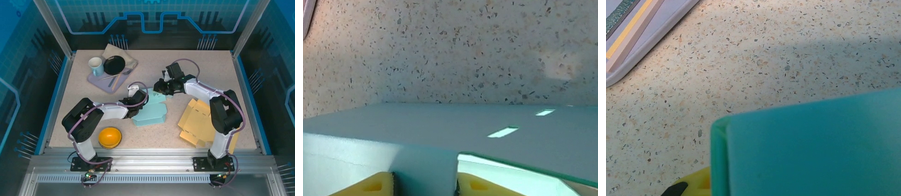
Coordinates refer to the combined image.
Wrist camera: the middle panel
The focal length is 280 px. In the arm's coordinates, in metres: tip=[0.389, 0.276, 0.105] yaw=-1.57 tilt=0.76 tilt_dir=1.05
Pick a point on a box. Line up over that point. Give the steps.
Box: pixel (405, 142)
Going straight down, the gripper lands at: (424, 188)
Gap right in the picture ≈ -0.005 m
Gap up in the picture ≈ 0.016 m
Picture right, in the arm's axes = (cos(yaw), sin(yaw)) = (cos(-1.57), sin(-1.57)) = (0.001, -1.000)
Picture up, in the arm's axes = (-sin(yaw), cos(yaw)) = (1.000, 0.001)
Move = gap right × picture right + gap up × picture up = -0.005 × (0.001, -1.000) + 0.016 × (1.000, 0.001) = (0.016, 0.005) m
New position = tip + move = (0.389, 0.276) + (0.016, 0.005) = (0.405, 0.281) m
Distance to move = √(0.016² + 0.005²) = 0.017 m
Lined up to begin with (within 0.02 m)? 0.017 < 0.02, so yes
